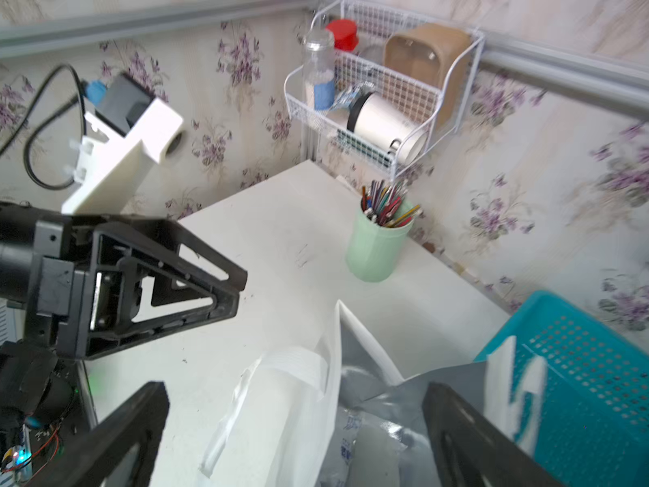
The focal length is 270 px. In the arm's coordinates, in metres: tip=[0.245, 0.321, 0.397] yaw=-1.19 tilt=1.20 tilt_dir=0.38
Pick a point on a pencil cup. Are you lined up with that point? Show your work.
Pencil cup: at (375, 244)
Spot straight below the gripper: (290, 482)
Error right in the picture ≈ 0.158 m
Error up in the picture ≈ 0.316 m
Picture right, in the arm's axes = (cos(yaw), sin(yaw)) = (cos(-1.19), sin(-1.19)) = (0.372, -0.928)
Picture up, in the arm's axes = (-sin(yaw), cos(yaw)) = (0.928, 0.372)
Move = error right × picture right + error up × picture up = 0.158 × (0.372, -0.928) + 0.316 × (0.928, 0.372) = (0.352, -0.029) m
Target = tip + move = (0.245, 0.321) + (0.352, -0.029) = (0.597, 0.292) m
Distance to move = √(0.352² + (-0.029)²) = 0.353 m
Lined up (within 0.02 m)? 0.353 ≥ 0.02, so no
